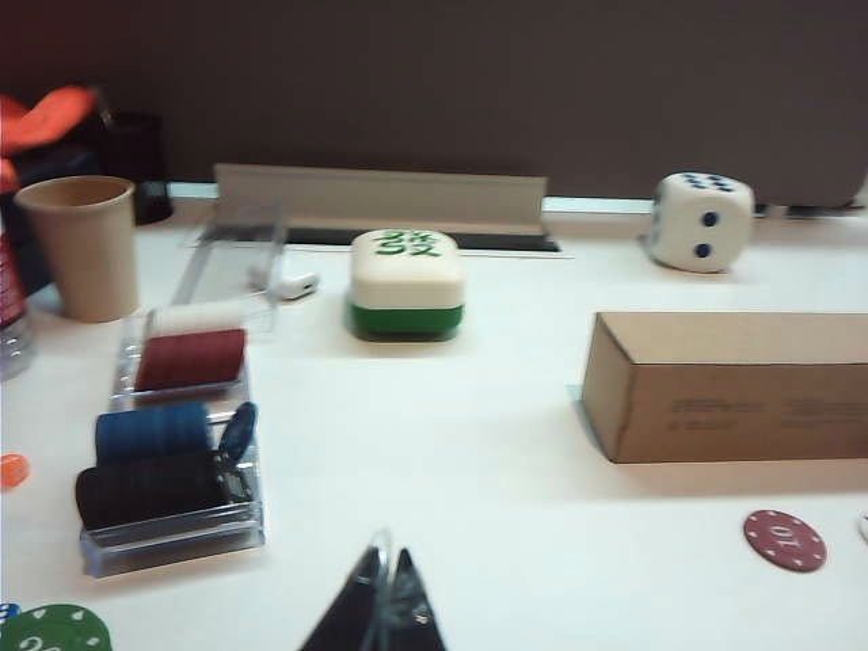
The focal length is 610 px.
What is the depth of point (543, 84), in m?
0.668
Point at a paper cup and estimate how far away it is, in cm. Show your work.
Position in the image: (82, 244)
Edges: (74, 177), (79, 321)
Apparent size = √((79 − 74)² + (321 − 177)²) = 144 px
Physical size ≈ 10.6 cm
Depth = focal length × physical size / apparent size = 610 × 10.6 / 144 = 44.9 cm
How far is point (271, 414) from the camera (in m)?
0.376
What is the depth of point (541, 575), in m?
0.283
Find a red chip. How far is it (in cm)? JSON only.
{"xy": [785, 540], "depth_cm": 31.0}
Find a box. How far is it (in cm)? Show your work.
Position in the image: (731, 388)
Edges: (724, 312), (724, 461)
Apparent size = 461 − 312 = 149 px
Physical size ≈ 9.0 cm
Depth = focal length × physical size / apparent size = 610 × 9.0 / 149 = 36.8 cm
